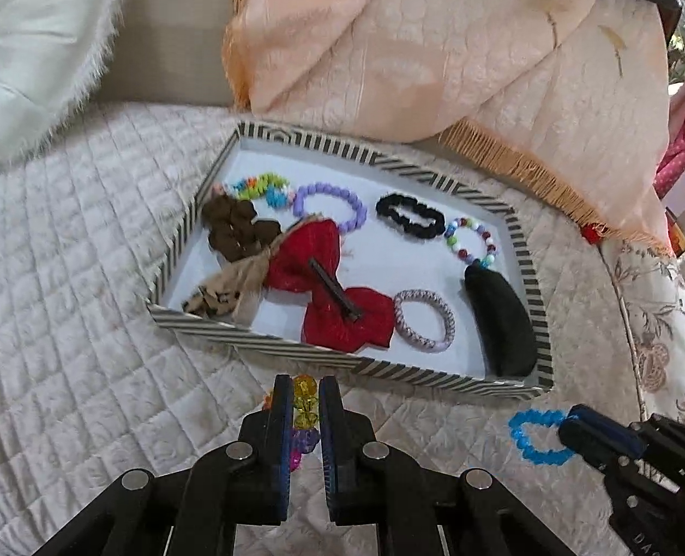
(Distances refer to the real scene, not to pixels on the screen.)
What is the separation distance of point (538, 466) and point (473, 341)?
0.452ft

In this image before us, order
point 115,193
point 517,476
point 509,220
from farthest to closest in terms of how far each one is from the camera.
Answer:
point 509,220
point 115,193
point 517,476

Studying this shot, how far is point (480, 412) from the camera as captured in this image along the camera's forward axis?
0.249 metres

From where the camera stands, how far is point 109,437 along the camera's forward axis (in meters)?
0.160

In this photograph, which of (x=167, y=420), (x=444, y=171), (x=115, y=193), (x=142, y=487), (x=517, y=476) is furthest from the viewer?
(x=444, y=171)

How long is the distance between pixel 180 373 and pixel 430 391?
18.6 centimetres

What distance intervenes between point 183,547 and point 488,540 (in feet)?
0.183

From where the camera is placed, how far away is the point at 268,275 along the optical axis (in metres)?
0.237

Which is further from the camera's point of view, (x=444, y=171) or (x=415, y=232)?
(x=444, y=171)

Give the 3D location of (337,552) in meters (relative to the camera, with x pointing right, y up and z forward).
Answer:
(0.002, -0.174, 0.162)

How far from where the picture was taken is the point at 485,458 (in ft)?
0.746

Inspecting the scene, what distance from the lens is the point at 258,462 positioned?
0.230 ft

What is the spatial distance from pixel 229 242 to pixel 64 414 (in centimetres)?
18.0

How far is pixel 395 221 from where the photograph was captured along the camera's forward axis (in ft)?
1.068

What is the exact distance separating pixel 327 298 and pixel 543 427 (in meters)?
0.243

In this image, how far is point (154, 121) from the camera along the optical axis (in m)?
0.357

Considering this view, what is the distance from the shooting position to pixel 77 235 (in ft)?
0.773

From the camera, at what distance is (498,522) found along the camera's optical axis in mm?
49

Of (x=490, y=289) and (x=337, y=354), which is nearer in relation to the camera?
(x=337, y=354)

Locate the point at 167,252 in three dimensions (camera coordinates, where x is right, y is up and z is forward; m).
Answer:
(-0.119, 0.019, 0.209)

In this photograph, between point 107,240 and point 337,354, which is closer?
point 337,354

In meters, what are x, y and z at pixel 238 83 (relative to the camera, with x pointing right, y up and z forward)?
(-0.124, 0.253, 0.365)

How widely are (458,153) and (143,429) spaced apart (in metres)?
0.482
